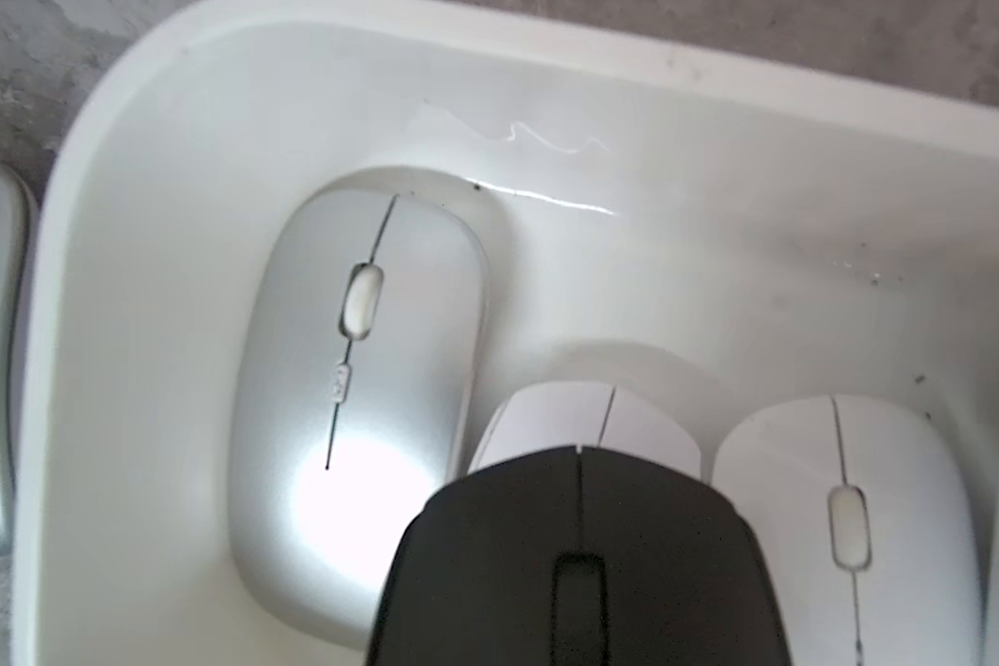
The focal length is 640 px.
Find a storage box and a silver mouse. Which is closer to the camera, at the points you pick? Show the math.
Storage box: pixel (33, 448), depth ≈ 11.7 cm
Silver mouse: pixel (359, 397), depth ≈ 14.9 cm
Compare the depths: 11.7 < 14.9
Closer: storage box
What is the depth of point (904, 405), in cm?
15.0
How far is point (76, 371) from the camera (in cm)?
11.9
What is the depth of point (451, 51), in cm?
9.7
